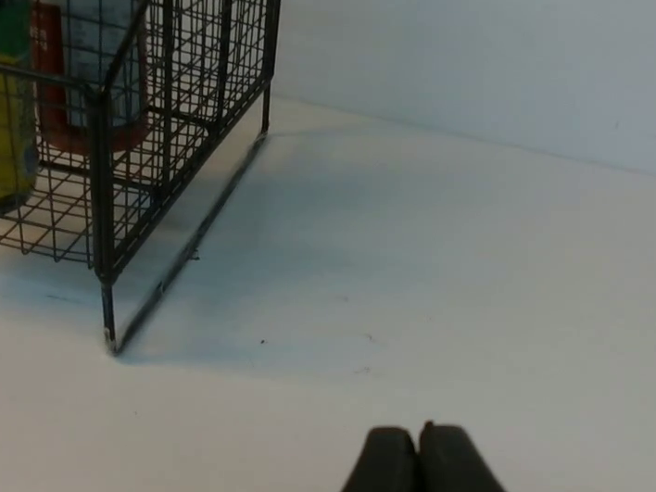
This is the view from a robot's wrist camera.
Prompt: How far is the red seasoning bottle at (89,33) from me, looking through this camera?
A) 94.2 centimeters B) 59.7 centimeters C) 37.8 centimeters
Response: C

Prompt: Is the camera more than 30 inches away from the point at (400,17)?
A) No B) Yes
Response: A

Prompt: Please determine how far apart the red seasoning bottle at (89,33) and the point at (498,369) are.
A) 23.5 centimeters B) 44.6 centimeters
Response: A

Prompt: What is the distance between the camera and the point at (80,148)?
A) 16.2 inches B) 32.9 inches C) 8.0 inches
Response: A

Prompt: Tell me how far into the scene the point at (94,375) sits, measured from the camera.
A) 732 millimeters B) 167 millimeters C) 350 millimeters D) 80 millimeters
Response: C

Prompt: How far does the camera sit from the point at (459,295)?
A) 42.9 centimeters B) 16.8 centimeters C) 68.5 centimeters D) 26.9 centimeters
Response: A

